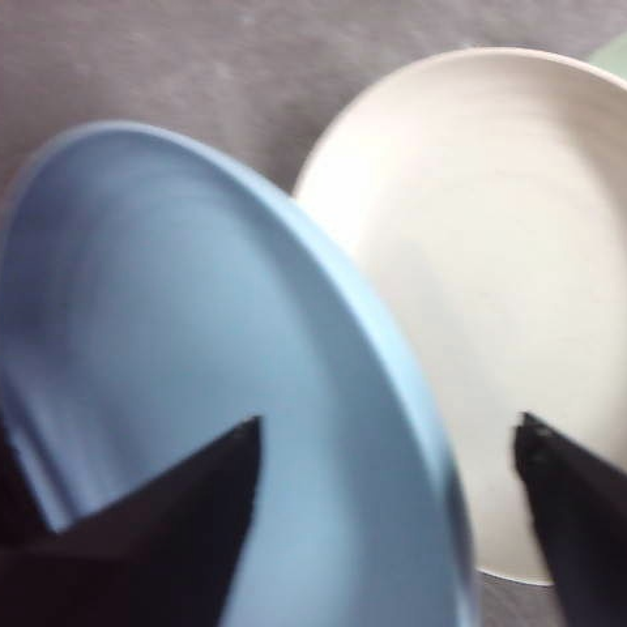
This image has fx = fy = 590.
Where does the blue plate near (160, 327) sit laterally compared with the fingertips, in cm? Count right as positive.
-7.4
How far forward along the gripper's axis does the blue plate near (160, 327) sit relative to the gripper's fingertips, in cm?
6.2
